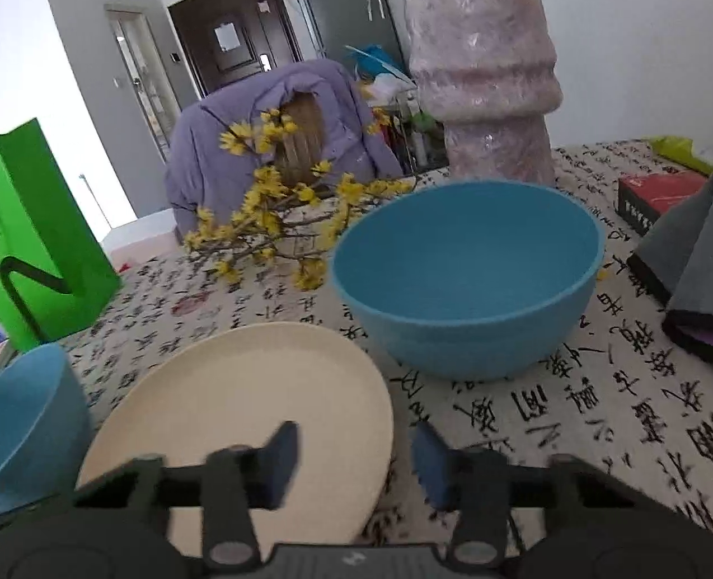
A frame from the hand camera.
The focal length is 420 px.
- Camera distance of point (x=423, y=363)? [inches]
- It's roughly 7.6 inches from the lens.
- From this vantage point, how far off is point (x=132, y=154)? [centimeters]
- That's 258.9 centimeters.
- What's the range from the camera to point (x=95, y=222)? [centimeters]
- The depth is 246.8 centimeters.
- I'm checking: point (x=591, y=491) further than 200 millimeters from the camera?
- no
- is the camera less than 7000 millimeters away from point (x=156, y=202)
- yes
